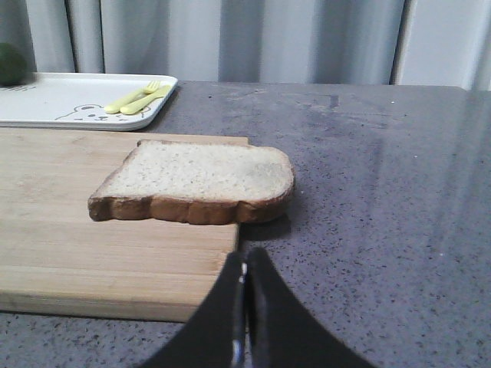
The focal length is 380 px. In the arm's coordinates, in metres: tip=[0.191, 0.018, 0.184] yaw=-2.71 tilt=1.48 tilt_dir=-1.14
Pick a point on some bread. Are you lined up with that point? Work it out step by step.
Bread: pixel (200, 180)
Going straight down, the gripper lands: below the picture
Gap right in the picture ≈ -0.036 m
Gap up in the picture ≈ 0.159 m
Picture right, in the arm's axes = (cos(yaw), sin(yaw)) = (cos(-2.71), sin(-2.71)) = (-0.908, -0.418)
Picture up, in the arm's axes = (-sin(yaw), cos(yaw)) = (0.418, -0.908)
Move = gap right * picture right + gap up * picture up = -0.036 * (-0.908, -0.418) + 0.159 * (0.418, -0.908) = (0.099, -0.129) m
New position = tip + move = (0.191, 0.018) + (0.099, -0.129) = (0.290, -0.111) m
Distance to move = sqrt(0.099^2 + (-0.129)^2) = 0.163 m
Lined up (within 0.02 m)? 0.163 >= 0.02, so no
